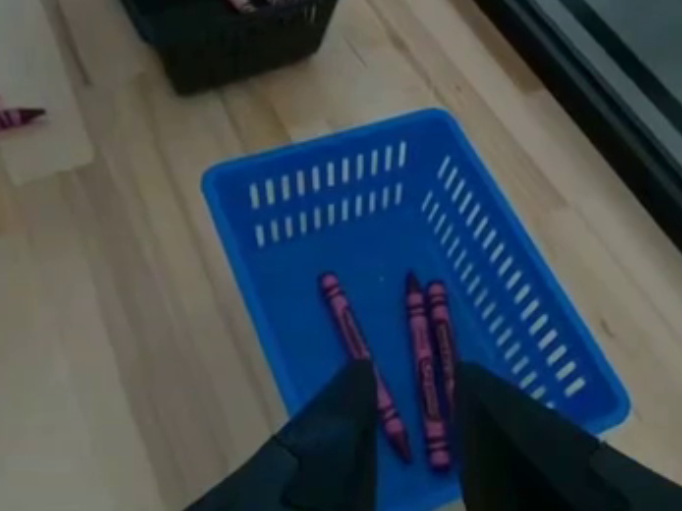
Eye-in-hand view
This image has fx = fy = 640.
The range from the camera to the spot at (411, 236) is 31.5 cm.
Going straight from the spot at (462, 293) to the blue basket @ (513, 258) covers 4.4 cm.
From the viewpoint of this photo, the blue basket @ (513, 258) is 25.8 cm away.
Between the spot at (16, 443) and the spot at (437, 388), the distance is 17.2 cm.
